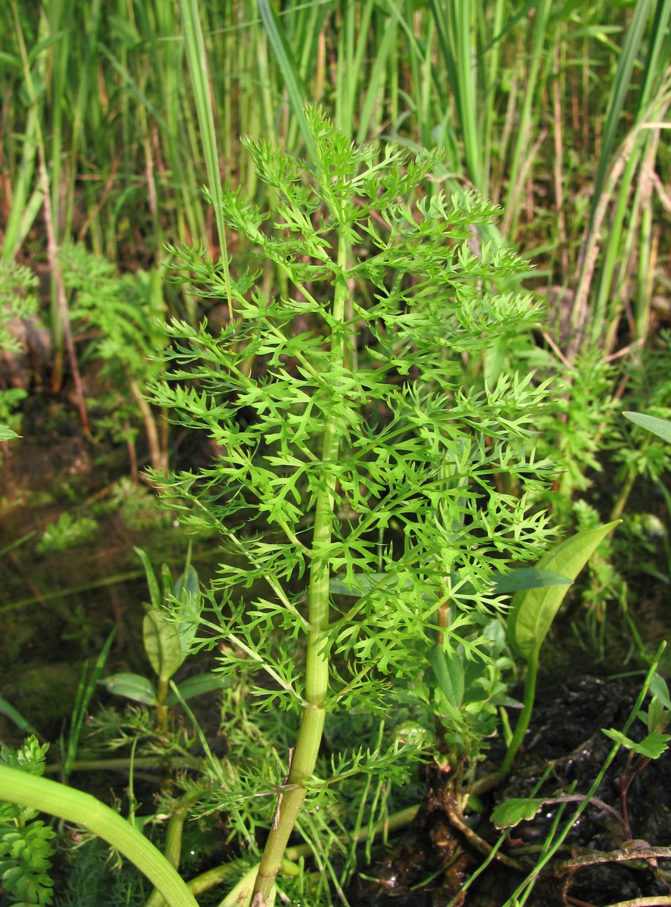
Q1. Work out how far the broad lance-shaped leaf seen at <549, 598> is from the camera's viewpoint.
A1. 49 cm

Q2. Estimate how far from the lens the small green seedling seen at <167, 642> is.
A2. 53 cm

